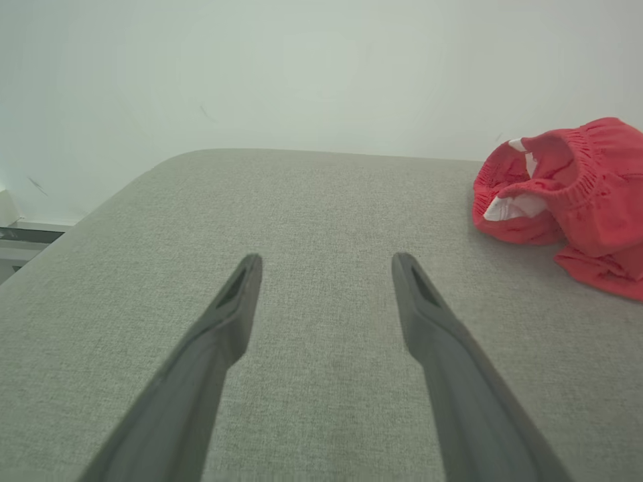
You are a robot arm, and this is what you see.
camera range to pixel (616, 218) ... 0.21 m
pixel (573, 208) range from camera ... 0.21 m
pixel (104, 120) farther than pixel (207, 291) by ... 0.44 m
